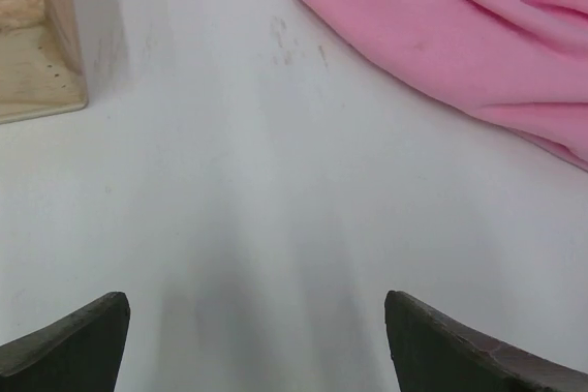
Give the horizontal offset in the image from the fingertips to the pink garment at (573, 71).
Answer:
Right by 5.8 in.
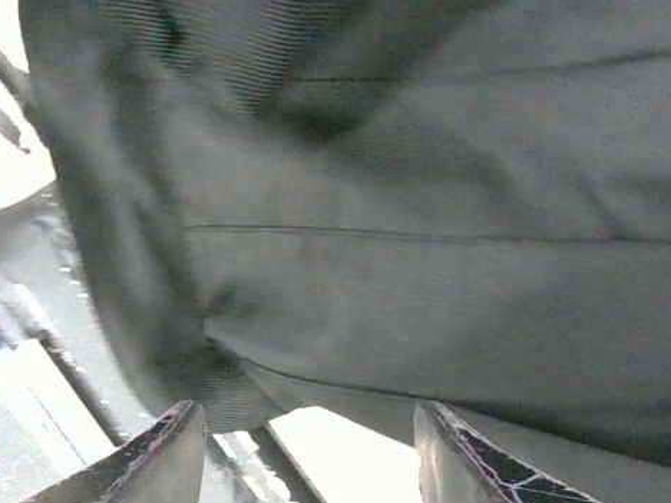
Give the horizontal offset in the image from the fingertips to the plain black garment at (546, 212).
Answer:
Right by 2.7 in.
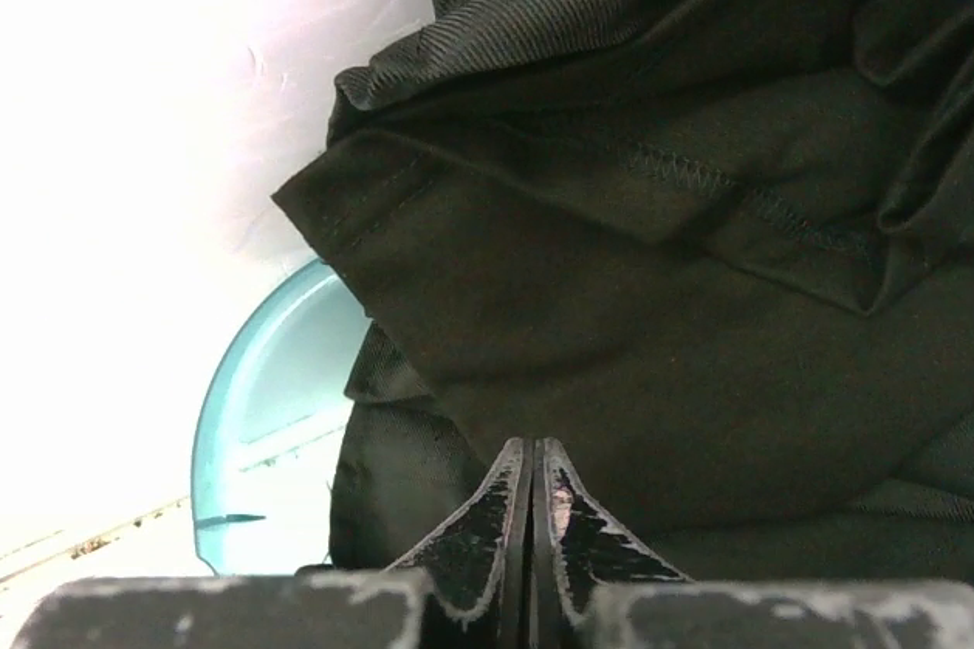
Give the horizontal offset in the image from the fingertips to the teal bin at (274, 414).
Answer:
Left by 3.6 in.
